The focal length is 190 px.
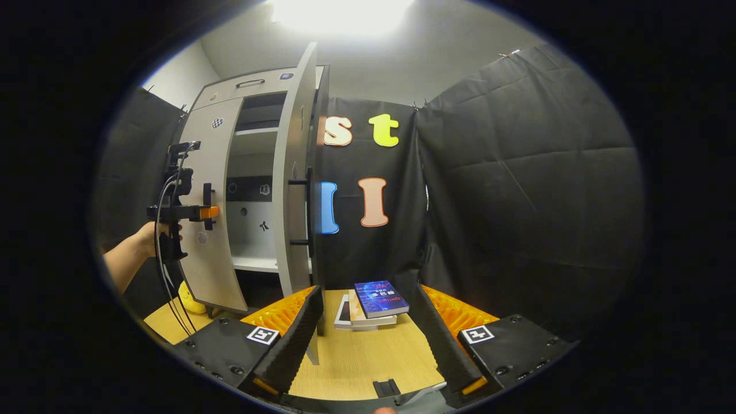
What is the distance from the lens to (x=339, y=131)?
3.126ft

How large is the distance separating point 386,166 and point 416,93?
2.296 feet

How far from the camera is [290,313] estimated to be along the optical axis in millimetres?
97

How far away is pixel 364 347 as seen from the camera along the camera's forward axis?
0.51m

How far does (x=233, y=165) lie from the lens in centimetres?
65.4

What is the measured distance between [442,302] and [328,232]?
88.8cm

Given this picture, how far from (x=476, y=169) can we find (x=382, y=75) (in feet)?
3.40

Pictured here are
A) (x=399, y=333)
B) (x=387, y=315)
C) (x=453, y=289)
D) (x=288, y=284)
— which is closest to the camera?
(x=288, y=284)

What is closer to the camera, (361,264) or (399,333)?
(399,333)

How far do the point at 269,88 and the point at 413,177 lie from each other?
0.89 m

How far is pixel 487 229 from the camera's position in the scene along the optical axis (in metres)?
0.61

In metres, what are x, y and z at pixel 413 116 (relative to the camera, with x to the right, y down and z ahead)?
(0.288, -0.709, 1.039)

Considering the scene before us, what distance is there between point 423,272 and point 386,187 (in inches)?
24.08

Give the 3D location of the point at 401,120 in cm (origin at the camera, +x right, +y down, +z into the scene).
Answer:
(20.3, -65.8, 103.2)

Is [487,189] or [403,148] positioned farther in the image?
[403,148]

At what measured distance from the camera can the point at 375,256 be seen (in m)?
1.04

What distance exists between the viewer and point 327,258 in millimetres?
974

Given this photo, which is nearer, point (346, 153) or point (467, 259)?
point (467, 259)

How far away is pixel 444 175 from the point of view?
2.783 ft

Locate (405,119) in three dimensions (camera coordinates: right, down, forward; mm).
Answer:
(230, -668, 1036)

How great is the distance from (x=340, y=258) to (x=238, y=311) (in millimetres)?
649

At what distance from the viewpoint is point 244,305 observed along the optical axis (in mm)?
418

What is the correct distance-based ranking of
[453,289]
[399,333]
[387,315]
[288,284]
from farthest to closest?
[453,289], [399,333], [387,315], [288,284]
